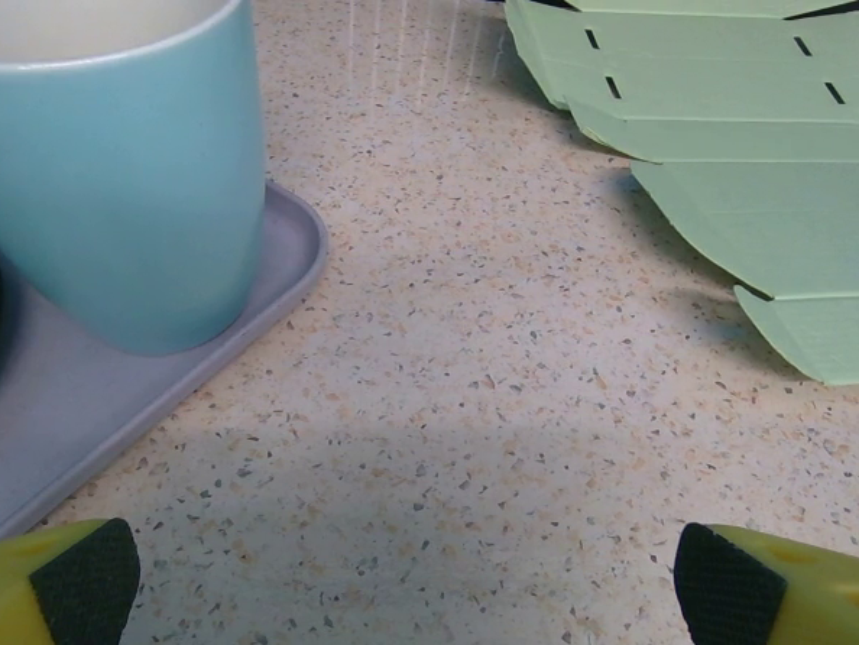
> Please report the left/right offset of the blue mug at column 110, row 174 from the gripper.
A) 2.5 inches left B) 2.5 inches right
A)
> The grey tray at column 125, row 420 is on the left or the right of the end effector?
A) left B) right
A)
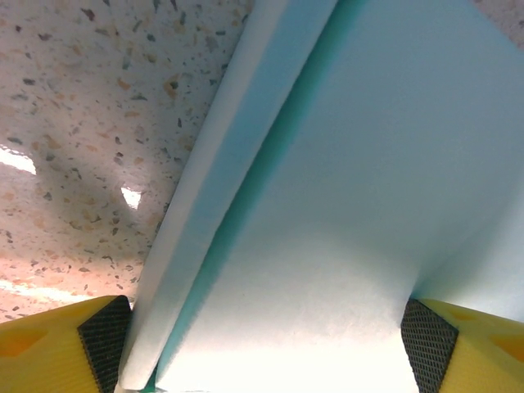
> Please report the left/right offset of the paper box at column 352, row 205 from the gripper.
0.7 inches right
